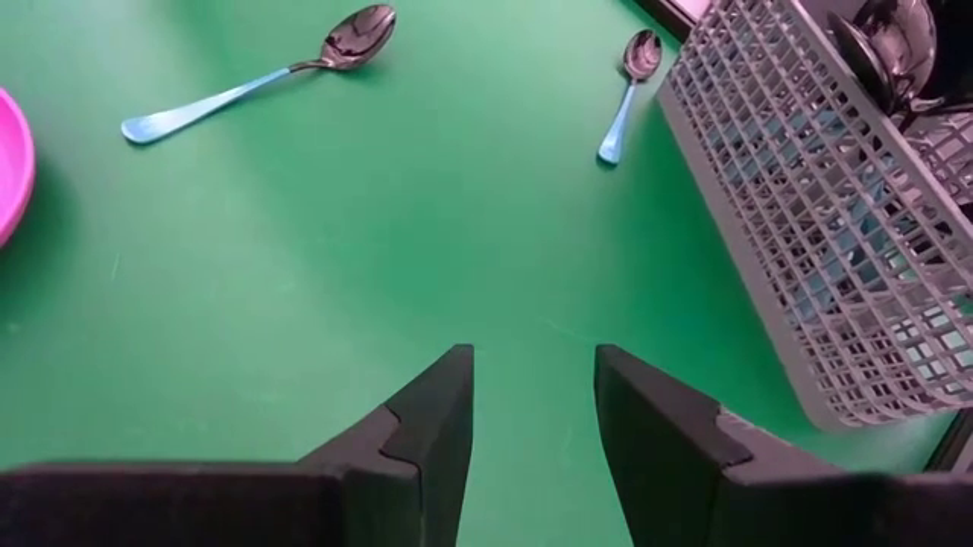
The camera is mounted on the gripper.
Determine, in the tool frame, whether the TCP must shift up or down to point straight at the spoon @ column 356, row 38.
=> For pointing at the spoon @ column 356, row 38, the required vertical shift in the tool frame is up.
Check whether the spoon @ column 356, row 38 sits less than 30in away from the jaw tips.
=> Yes
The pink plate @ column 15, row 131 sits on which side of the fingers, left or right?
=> My answer: left.
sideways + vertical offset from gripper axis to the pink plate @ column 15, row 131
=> It's 25.7cm to the left and 3.7cm up in the gripper's frame.
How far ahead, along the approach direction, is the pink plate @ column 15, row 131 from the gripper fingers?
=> Something like 16.9cm.
